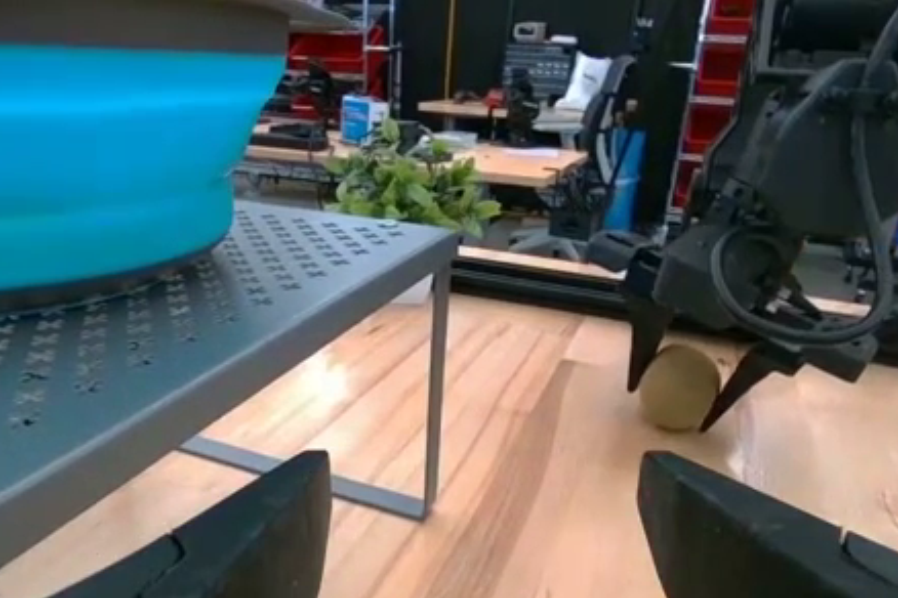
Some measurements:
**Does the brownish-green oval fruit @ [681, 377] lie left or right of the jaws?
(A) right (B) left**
(A)

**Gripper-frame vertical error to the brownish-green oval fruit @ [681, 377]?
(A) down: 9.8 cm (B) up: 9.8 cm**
(A)

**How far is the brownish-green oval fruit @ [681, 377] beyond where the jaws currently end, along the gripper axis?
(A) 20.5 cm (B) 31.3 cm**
(B)

